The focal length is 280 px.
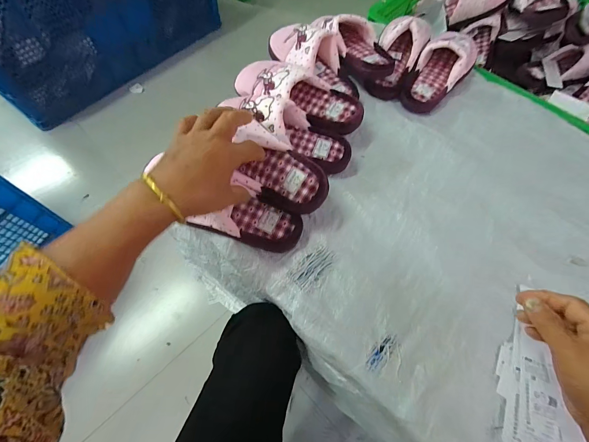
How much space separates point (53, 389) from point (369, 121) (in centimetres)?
55.9

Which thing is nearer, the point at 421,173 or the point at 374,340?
the point at 374,340

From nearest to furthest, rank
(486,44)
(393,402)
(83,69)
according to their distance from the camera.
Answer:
(393,402), (486,44), (83,69)

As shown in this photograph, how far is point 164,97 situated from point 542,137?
1350 millimetres

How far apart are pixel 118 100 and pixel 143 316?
0.917 m

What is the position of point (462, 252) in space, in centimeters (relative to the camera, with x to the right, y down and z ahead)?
(25.9, 4.9, 43.5)

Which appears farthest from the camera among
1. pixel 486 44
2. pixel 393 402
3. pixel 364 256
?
pixel 486 44

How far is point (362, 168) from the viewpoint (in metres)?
0.494

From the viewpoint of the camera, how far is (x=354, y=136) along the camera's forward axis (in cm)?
52.0

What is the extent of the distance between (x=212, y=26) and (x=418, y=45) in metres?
1.205

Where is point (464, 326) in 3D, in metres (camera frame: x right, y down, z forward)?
(0.234, 0.145, 0.388)

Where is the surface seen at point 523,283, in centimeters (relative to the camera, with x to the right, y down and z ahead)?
(34.4, 9.4, 42.4)

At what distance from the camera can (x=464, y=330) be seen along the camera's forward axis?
0.386m

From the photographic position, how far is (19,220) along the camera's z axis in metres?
0.685

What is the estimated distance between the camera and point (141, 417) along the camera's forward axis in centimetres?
74.6

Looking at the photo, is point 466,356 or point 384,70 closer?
point 466,356

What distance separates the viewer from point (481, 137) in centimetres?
54.2

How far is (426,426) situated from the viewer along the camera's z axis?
334mm

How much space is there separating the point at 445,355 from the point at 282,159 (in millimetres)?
345

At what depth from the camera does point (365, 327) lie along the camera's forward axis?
1.241ft

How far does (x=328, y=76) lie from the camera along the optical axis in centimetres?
54.9

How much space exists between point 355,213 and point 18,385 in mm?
409
